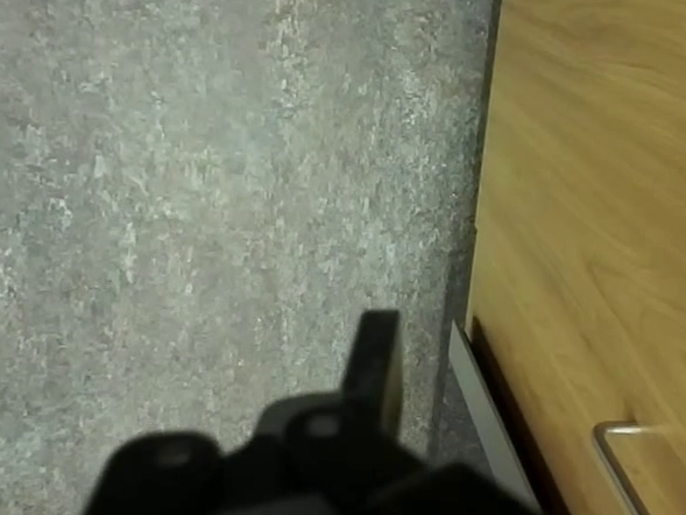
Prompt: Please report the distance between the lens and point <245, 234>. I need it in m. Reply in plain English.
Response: That's 1.008 m.

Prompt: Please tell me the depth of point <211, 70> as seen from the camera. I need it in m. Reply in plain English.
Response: I'd say 0.931 m.

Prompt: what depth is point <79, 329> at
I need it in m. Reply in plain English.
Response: Approximately 1.047 m.

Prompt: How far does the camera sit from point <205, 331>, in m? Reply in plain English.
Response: The depth is 1.057 m.

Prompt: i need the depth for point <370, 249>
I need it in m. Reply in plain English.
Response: 1.021 m, roughly.

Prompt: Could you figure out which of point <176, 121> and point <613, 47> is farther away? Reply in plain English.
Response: Point <176, 121> is further away.

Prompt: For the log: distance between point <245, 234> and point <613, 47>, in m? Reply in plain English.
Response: I'd say 0.565 m.

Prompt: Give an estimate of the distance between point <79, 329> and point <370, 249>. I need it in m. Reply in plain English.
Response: Just about 0.348 m.

